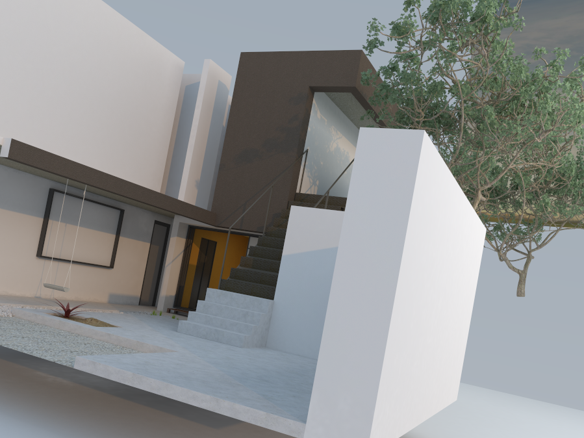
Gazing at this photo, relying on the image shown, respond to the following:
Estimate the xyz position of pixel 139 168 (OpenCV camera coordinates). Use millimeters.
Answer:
(-3368, -1104, 12718)

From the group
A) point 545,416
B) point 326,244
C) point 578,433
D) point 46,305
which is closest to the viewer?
point 326,244

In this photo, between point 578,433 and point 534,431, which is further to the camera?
point 578,433

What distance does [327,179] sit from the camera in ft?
43.2

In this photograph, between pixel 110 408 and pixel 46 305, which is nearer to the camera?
pixel 110 408

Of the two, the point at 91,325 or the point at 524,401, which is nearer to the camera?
the point at 91,325

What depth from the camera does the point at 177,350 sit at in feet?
21.8

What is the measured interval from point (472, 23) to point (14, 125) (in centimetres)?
740

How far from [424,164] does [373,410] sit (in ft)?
5.97

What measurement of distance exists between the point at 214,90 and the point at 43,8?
4282 mm

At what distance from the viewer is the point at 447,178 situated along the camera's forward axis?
5.11 metres

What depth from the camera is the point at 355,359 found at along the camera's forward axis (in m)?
4.06

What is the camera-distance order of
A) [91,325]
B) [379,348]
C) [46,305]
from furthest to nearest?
[46,305]
[91,325]
[379,348]

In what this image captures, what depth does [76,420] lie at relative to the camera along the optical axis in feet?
18.5

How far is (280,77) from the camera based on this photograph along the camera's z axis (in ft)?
39.6

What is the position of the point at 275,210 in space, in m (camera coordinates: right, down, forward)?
(-0.33, -0.17, 11.56)

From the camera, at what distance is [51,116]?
10484mm

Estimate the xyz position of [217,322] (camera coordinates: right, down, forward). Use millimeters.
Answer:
(-1131, 1556, 8560)

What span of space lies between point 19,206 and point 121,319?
9.74 feet

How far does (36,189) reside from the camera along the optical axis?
10302 mm

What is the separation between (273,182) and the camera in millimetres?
11691

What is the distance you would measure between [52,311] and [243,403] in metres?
4.93

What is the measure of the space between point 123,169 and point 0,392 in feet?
22.3
